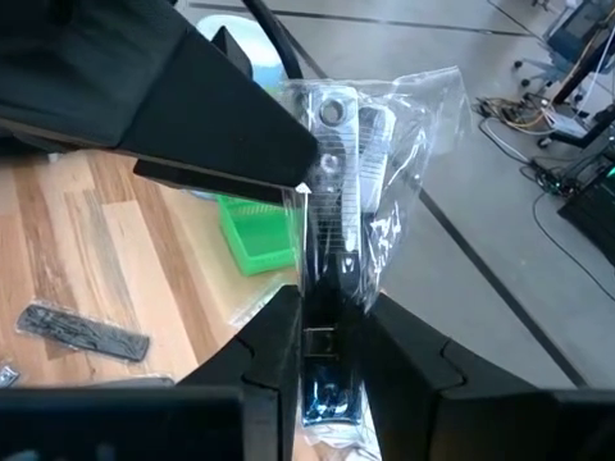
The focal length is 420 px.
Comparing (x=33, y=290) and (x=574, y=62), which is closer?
(x=33, y=290)

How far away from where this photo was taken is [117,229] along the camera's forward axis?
498 millimetres

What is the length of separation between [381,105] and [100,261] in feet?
1.495

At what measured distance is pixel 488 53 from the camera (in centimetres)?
419.4

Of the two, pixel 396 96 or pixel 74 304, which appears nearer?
pixel 396 96

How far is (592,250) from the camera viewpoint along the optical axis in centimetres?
253.2

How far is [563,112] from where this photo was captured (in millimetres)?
3372

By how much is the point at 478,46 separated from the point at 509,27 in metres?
0.939

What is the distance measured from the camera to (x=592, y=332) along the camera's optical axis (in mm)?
2066

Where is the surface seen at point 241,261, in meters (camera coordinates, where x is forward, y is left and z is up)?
(0.504, 0.081, -0.038)

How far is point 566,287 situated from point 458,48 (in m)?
2.752

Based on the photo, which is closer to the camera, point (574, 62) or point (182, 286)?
point (182, 286)

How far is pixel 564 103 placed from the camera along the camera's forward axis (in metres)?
3.451

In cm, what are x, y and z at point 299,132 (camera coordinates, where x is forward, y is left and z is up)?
(8.6, 0.2, 2.0)

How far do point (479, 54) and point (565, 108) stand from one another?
3.547 feet

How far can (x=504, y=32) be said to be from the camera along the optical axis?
15.465ft

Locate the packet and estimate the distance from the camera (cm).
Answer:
(367, 154), 9.2 cm

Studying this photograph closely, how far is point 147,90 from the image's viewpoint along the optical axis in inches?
3.24
